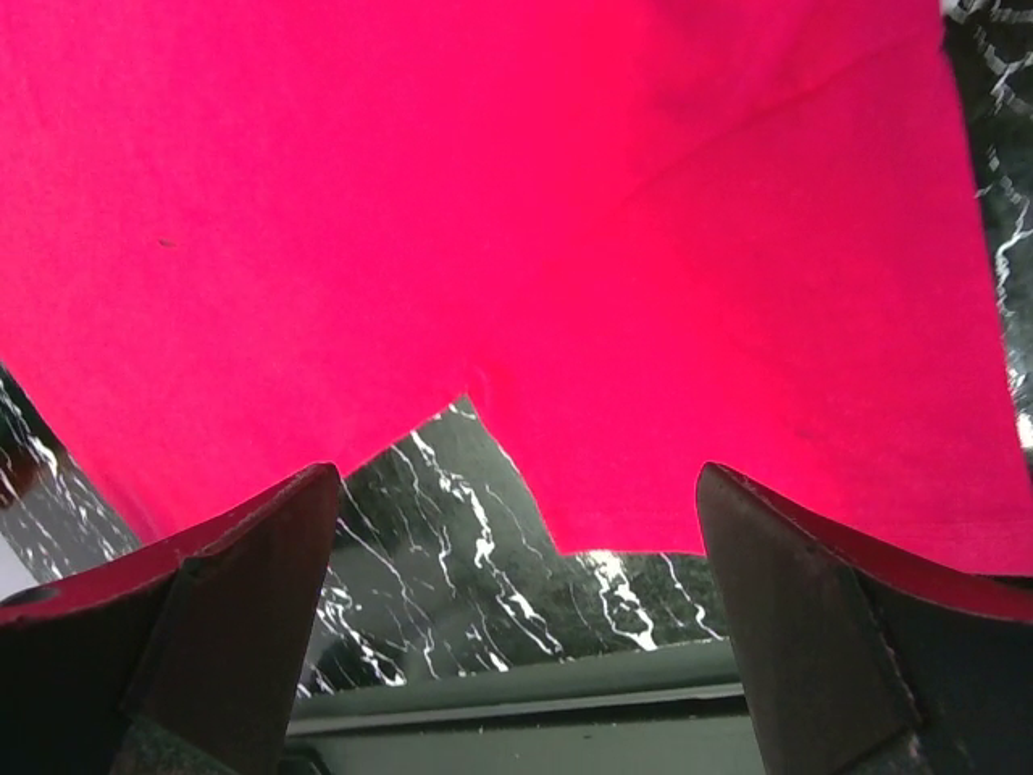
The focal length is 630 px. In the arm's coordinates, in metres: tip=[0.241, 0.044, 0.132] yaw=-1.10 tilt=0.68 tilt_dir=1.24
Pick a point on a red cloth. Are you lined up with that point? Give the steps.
Red cloth: pixel (669, 230)
Where the gripper would land if lowered straight down: (668, 338)
Gap right in the image ≈ -0.002 m
Gap up in the image ≈ 0.042 m
Image right, in the arm's axes = (cos(yaw), sin(yaw)) = (cos(-1.10), sin(-1.10)) = (0.454, -0.891)
Image up, in the arm's axes = (-sin(yaw), cos(yaw)) = (0.891, 0.454)
Move = gap right × image right + gap up × image up = -0.002 × (0.454, -0.891) + 0.042 × (0.891, 0.454) = (0.037, 0.021) m
New position = tip + move = (0.241, 0.044) + (0.037, 0.021) = (0.278, 0.065) m
Distance to move = √(0.037² + 0.021²) = 0.043 m
Lined up (within 0.02 m)? 0.043 ≥ 0.02, so no
